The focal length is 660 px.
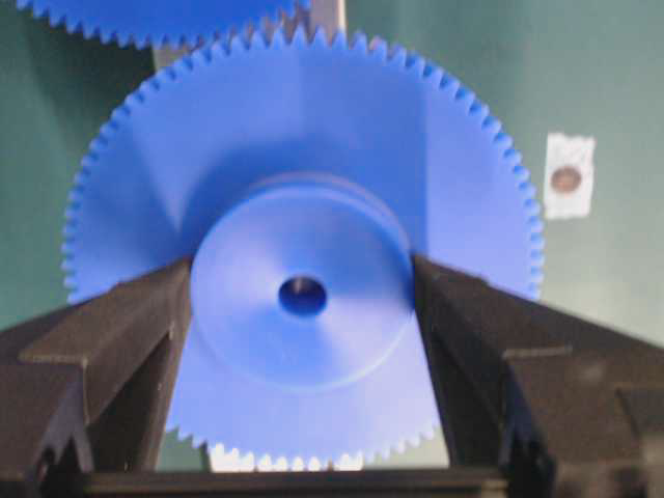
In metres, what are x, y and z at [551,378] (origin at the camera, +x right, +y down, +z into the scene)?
(0.032, 0.018, 0.090)

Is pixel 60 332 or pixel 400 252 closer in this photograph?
pixel 60 332

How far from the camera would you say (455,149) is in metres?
0.162

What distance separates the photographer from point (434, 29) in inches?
9.08

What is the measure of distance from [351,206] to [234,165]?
3.3 centimetres

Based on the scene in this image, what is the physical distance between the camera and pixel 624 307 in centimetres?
27.5

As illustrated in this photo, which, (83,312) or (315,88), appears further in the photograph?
(315,88)

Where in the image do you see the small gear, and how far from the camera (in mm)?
(310,135), 160 mm

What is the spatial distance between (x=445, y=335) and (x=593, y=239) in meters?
0.154

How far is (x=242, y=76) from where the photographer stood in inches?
6.09

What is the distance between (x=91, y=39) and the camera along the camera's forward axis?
0.233 meters

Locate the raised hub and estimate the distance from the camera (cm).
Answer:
(301, 343), 16.3 cm

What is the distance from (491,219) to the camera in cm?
16.8

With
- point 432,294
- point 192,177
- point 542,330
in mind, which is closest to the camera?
point 542,330

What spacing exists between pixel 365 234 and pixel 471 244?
3.4cm

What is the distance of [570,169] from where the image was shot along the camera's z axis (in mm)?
251

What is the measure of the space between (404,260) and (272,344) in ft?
0.127

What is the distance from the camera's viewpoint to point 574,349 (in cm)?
9.7

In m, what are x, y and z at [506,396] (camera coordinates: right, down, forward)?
(0.027, 0.022, 0.096)
